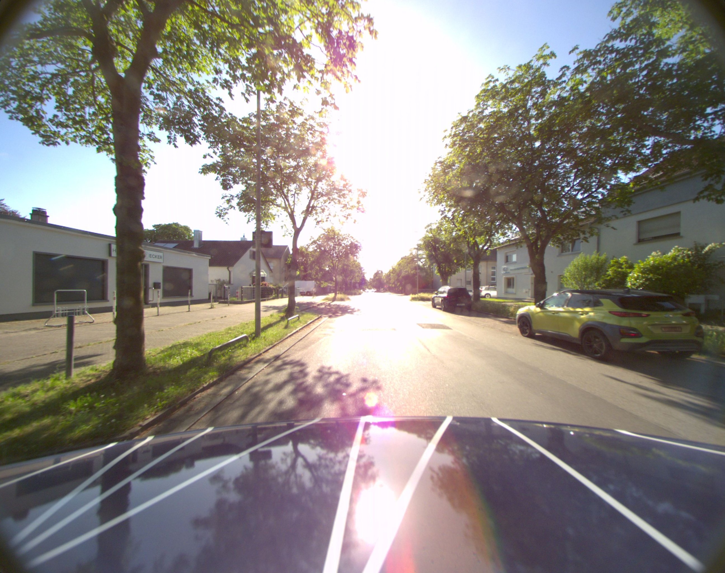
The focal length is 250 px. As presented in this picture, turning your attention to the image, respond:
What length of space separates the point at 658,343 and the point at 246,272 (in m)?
26.6

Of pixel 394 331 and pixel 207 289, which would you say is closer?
pixel 394 331

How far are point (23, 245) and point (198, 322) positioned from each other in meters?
5.99

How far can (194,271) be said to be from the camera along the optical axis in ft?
57.8

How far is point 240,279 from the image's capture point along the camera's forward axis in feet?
78.5

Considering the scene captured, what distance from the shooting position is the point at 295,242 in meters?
11.7

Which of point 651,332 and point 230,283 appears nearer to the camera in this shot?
point 651,332

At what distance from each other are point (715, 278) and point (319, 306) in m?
21.9

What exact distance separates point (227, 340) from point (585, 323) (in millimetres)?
9168

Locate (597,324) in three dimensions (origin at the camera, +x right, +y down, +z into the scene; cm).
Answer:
(522, 78, 570)

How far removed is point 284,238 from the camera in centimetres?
1412

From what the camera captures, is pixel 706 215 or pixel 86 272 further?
pixel 706 215

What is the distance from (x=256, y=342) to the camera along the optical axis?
6837 mm

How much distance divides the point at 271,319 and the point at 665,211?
21491mm

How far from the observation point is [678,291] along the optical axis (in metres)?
11.4

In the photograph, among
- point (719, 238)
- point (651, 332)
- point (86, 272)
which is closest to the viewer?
point (651, 332)

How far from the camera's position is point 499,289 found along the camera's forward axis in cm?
2980

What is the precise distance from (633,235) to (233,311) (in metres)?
24.4

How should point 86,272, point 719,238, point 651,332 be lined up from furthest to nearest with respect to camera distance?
point 719,238 → point 86,272 → point 651,332

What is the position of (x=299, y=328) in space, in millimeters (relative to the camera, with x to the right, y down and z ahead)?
(-2398, 1463, 9450)

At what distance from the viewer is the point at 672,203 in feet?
44.3

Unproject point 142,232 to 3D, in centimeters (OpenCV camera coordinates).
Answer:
(-5277, -1362, 6072)

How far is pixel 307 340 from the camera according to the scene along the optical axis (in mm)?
8203
